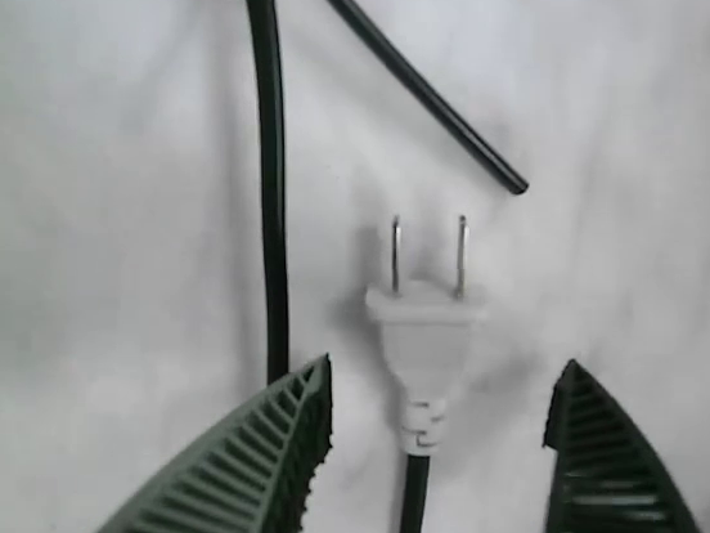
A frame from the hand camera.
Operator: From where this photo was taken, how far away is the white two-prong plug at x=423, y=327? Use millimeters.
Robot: About 133 millimeters
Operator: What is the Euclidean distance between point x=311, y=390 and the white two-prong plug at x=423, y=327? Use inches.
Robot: About 1.2 inches
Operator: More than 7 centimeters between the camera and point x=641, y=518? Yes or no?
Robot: Yes
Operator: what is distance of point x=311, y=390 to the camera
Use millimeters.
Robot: About 116 millimeters
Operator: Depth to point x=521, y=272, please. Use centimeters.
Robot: About 13.2 centimeters
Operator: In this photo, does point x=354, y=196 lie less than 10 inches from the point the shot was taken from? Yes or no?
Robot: Yes
